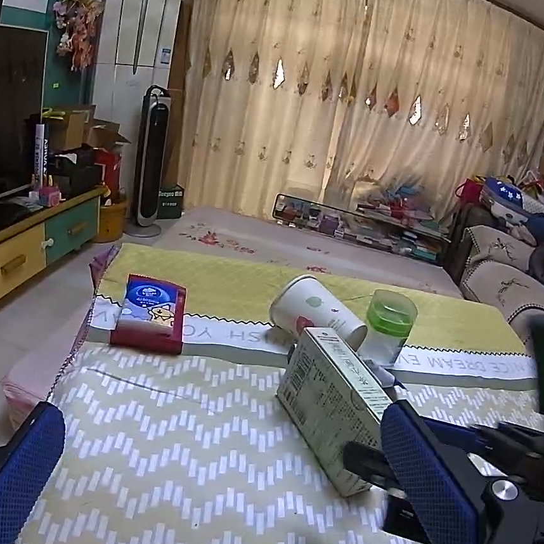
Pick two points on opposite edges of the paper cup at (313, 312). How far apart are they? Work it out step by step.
Physical size ≈ 10.0 cm
Edges: (280, 291), (360, 344)
Apparent size = √((360 - 280)² + (344 - 291)²) = 96 px
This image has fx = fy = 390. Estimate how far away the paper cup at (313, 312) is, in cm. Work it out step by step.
Distance from the camera = focal length × physical size / apparent size = 390 × 10.0 / 96 = 40.6 cm
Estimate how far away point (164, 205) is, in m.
2.70
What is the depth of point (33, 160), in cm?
177.8
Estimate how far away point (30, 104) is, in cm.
162.7
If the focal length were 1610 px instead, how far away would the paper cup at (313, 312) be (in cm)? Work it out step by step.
Distance from the camera = focal length × physical size / apparent size = 1610 × 10.0 / 96 = 167.7 cm
